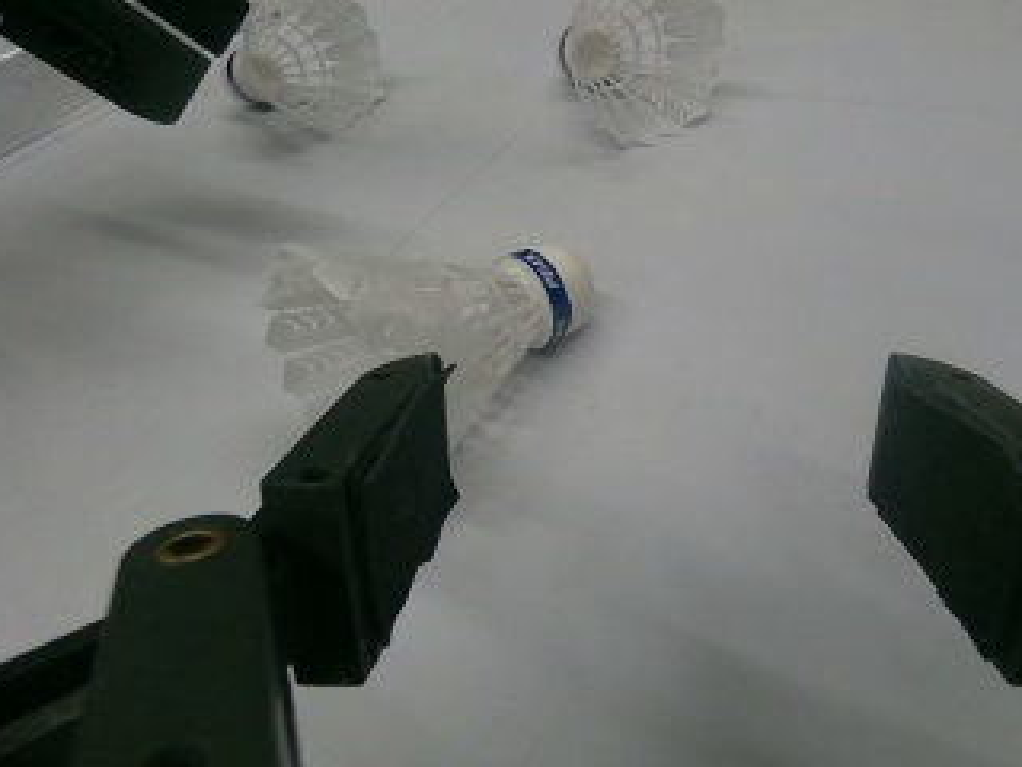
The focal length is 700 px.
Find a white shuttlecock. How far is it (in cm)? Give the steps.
Position in the image: (643, 46)
Opposite edges: (566, 71), (716, 71)
Size in the image = 716 - 566 = 150 px
Actual size ≈ 6.1 cm
Depth = focal length * actual size / size in the image = 700 * 6.1 / 150 = 28.5 cm
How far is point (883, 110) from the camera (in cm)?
25.9
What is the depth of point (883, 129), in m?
0.25
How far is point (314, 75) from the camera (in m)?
0.33
